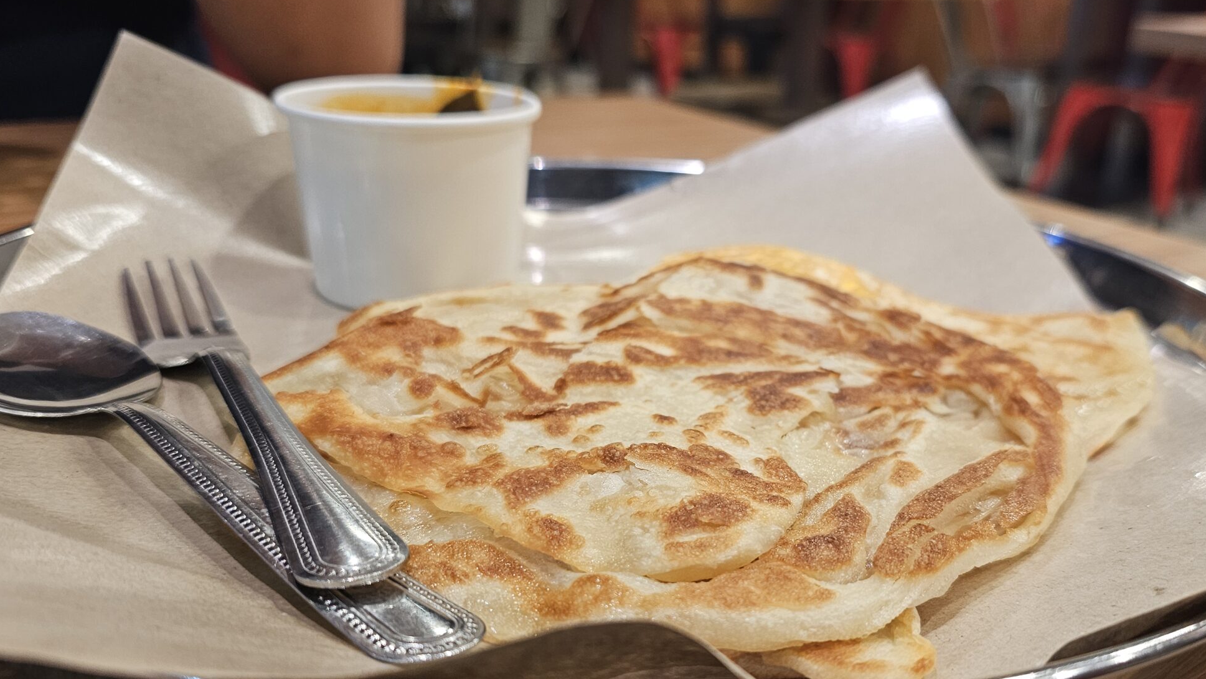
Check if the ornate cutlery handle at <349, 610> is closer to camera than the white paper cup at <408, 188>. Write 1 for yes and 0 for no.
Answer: 1
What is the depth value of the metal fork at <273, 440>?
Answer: 31.0 cm or so.
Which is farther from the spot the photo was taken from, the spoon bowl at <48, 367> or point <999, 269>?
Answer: My answer is point <999, 269>.
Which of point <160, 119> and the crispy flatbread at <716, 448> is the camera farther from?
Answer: Point <160, 119>, it's more distant.
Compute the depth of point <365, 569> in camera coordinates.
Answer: Its depth is about 25.9 cm.
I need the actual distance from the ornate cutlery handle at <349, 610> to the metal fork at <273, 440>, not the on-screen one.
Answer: Somewhere around 7.0 cm.
